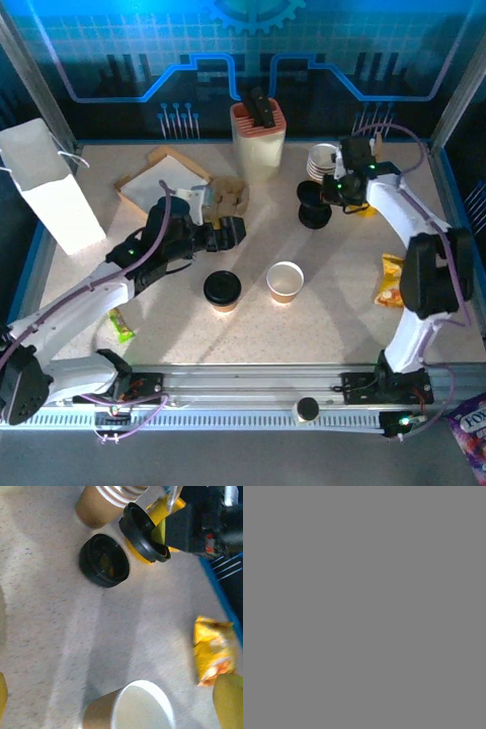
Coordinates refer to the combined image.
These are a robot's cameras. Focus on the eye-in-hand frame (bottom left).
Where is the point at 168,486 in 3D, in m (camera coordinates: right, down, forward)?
(0.152, -0.393, 0.772)

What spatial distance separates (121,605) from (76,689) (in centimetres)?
17.0

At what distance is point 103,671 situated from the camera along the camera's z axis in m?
0.357

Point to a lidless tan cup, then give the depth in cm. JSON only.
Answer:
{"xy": [137, 723], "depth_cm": 27.6}

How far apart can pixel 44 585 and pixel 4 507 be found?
14.0 cm

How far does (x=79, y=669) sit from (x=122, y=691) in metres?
0.100

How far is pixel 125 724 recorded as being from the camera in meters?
0.267

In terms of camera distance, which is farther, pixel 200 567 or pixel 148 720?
pixel 200 567

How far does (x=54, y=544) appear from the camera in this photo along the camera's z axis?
15.31 inches

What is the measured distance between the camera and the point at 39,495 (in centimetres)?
40.8

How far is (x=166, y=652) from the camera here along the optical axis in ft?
1.510

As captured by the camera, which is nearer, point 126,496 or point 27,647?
point 27,647

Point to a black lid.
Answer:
(143, 533)

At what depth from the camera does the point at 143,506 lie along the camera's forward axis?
624 millimetres

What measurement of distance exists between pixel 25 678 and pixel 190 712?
11.80 inches

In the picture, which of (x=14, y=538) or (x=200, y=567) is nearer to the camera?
(x=14, y=538)

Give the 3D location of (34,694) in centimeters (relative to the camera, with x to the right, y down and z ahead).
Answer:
(-10.4, 10.4, 28.4)

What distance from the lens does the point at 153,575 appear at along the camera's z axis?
1.732 ft

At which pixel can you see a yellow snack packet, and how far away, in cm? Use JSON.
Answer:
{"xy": [214, 648], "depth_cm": 48.6}

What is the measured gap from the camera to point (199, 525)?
29.5cm
